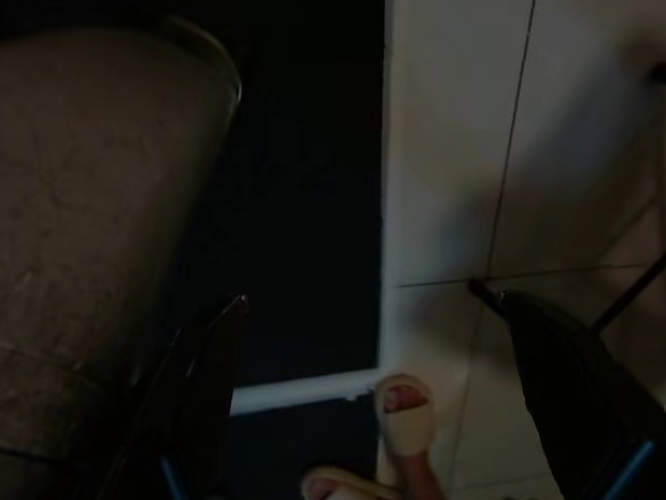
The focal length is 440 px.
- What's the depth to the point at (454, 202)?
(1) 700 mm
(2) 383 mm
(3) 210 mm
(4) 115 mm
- (1)
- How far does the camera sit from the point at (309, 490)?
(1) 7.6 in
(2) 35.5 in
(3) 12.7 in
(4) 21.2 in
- (2)
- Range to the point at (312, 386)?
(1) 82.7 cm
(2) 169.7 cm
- (1)
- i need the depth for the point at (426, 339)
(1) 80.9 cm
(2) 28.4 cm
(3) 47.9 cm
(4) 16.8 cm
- (1)
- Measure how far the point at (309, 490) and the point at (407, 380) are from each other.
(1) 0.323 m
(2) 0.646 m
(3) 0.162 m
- (1)
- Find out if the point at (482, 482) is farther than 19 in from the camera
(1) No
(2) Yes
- (2)
